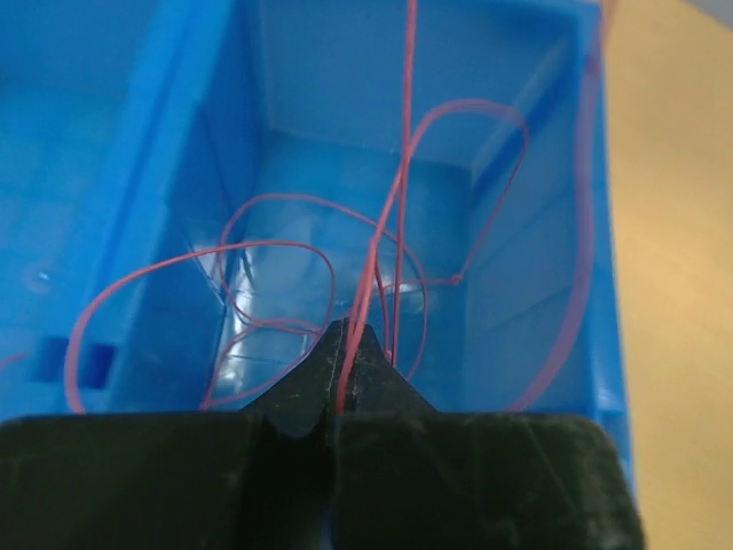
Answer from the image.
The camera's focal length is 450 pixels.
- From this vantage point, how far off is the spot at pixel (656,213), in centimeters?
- approx. 29.6 cm
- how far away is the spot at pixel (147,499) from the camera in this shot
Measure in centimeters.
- approx. 3.0 cm
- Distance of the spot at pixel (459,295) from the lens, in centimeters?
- approx. 24.9 cm
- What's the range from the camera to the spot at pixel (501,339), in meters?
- approx. 0.199 m
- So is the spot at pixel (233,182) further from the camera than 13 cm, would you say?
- yep
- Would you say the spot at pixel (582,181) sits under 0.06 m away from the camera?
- nope
